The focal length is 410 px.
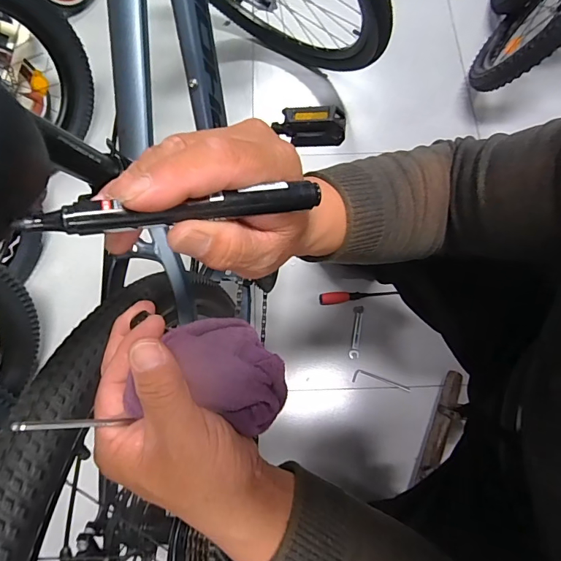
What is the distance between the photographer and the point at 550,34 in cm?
81.3

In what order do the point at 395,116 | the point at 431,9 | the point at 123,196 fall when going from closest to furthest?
the point at 123,196
the point at 395,116
the point at 431,9

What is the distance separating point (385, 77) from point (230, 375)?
45.54 inches

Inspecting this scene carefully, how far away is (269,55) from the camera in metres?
1.221

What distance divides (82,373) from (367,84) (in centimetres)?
109.9

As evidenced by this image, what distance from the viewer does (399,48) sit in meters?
1.218

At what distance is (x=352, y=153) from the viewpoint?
1097 mm

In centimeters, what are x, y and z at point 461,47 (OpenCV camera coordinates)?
(53.3, -68.8, 121.9)

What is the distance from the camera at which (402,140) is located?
1114 mm

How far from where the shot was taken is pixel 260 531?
241 millimetres

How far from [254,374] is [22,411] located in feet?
0.539

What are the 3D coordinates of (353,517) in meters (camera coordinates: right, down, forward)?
(0.053, 0.172, 0.300)

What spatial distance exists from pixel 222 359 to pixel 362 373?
69.7 cm

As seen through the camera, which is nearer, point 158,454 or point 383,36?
point 158,454

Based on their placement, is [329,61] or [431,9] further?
[431,9]

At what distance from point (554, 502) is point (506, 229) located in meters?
0.215

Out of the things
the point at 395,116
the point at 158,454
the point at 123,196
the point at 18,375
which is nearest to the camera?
the point at 123,196

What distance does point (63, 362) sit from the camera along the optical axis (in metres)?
0.312

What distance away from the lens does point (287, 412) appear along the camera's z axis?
0.847 m

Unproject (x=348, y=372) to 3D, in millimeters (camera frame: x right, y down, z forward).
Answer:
(148, 199, 896)

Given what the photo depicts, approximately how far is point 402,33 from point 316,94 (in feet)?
1.088

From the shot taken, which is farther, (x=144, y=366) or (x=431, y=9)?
(x=431, y=9)

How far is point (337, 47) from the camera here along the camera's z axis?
3.426 ft
